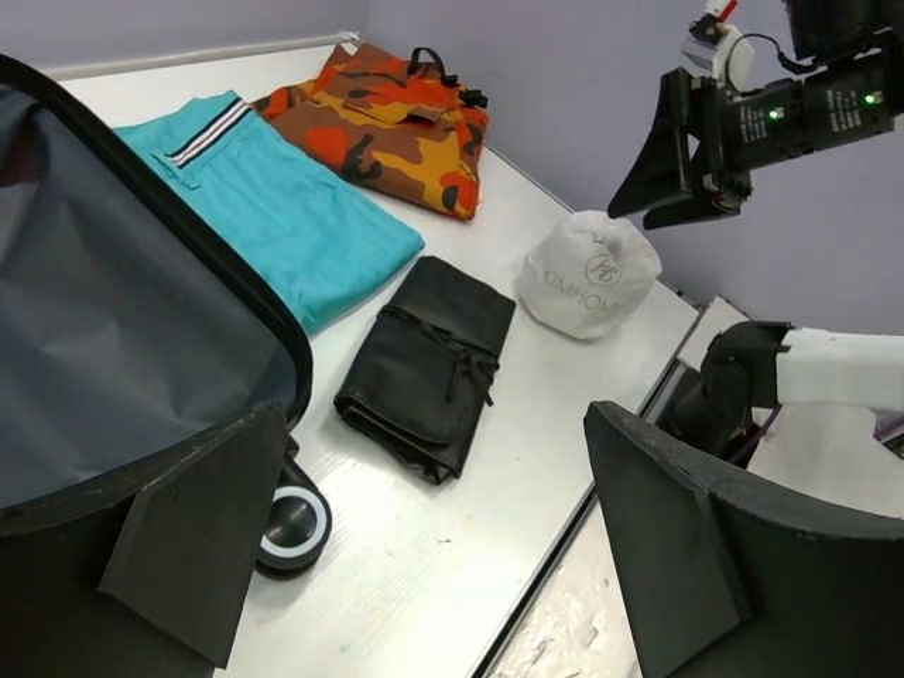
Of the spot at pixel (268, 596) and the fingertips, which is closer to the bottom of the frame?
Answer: the spot at pixel (268, 596)
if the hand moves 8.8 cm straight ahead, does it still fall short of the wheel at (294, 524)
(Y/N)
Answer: N
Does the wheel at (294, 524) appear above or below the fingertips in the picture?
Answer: below
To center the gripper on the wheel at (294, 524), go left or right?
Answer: left
